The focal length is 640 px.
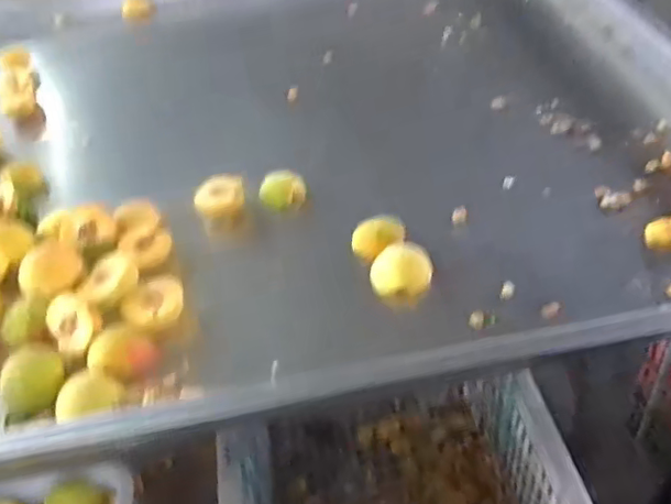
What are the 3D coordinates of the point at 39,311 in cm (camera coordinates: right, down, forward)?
(-30.3, 6.1, 65.3)

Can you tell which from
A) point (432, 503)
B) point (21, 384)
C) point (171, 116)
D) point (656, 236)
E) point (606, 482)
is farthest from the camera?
point (171, 116)

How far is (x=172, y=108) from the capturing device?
1374mm

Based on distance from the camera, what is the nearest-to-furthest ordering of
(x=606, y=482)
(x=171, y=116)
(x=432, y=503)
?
1. (x=606, y=482)
2. (x=432, y=503)
3. (x=171, y=116)

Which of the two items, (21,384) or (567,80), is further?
(567,80)

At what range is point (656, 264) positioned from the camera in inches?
25.40

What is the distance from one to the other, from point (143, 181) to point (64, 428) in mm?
934

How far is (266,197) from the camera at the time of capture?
757mm

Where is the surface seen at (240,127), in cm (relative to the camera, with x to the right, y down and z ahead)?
(-20.6, -27.0, 138.0)

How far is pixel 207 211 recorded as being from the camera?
745 mm

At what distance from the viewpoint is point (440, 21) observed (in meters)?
1.06

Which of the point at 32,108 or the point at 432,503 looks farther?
the point at 32,108

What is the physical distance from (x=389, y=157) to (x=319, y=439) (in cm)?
43.9

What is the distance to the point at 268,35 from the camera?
53.11 inches

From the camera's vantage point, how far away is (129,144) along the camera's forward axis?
55.13 inches

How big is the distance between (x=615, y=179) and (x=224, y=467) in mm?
541

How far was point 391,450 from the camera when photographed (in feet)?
3.11

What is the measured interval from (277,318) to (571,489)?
351 mm

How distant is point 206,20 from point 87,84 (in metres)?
0.29

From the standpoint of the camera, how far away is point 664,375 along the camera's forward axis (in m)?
0.82

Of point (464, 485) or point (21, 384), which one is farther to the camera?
point (464, 485)

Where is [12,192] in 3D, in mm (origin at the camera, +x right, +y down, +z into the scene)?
(-408, -76, 805)

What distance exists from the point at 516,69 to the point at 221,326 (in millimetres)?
565
